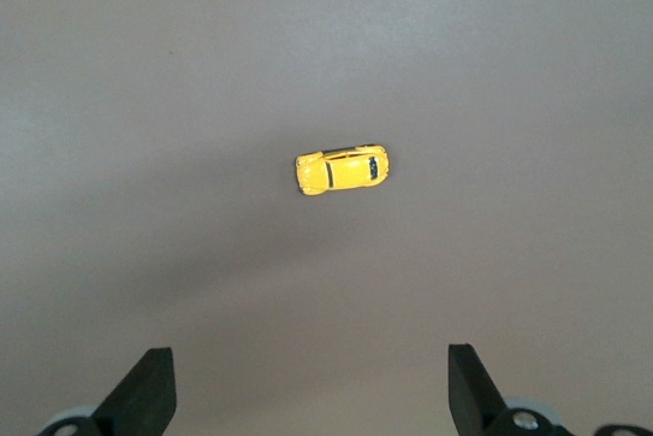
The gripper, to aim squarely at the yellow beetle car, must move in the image up.
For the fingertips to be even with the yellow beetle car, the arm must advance 14.8 in.
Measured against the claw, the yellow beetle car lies right.
